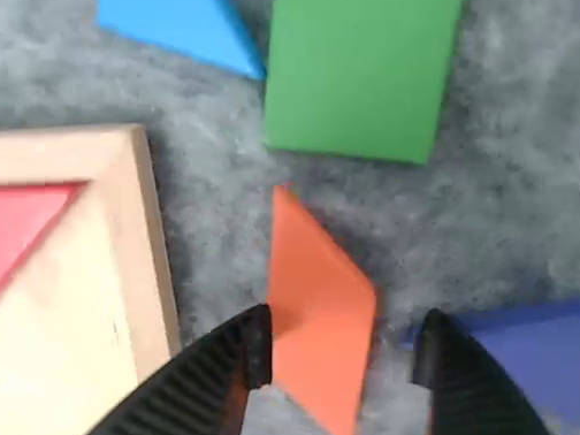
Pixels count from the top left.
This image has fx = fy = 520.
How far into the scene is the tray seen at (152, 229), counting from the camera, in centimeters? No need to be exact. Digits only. 12
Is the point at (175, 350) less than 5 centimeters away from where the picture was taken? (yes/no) No.
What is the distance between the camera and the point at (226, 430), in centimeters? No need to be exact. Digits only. 9
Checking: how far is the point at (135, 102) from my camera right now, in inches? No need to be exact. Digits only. 5
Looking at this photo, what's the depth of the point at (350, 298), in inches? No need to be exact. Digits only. 5
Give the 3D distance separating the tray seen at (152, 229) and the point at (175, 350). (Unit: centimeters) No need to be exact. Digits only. 3
